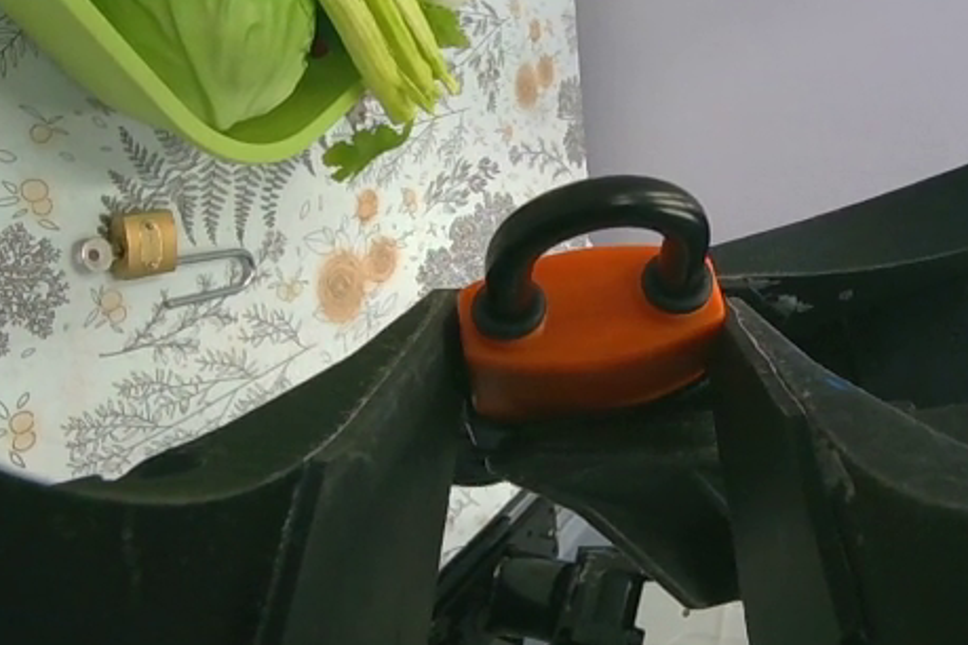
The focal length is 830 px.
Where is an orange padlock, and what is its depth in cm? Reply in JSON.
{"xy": [591, 325], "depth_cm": 13.4}
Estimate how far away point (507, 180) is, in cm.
69.3
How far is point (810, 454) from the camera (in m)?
0.080
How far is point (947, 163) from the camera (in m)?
0.735
